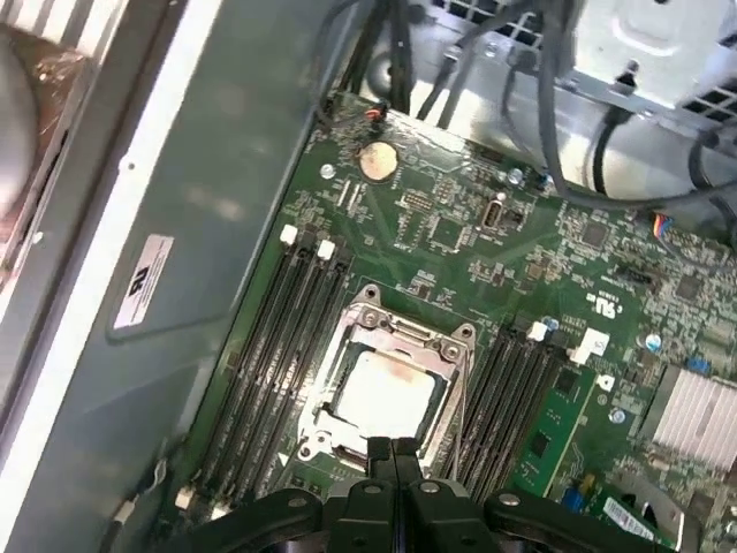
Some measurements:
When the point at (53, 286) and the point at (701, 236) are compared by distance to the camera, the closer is the point at (53, 286).
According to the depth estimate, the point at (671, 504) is 7in from the camera.
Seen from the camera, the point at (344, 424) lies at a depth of 9in.
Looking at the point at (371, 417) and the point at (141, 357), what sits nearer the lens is the point at (141, 357).
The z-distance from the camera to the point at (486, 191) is 10in.
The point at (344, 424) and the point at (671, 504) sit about 6in from each other.
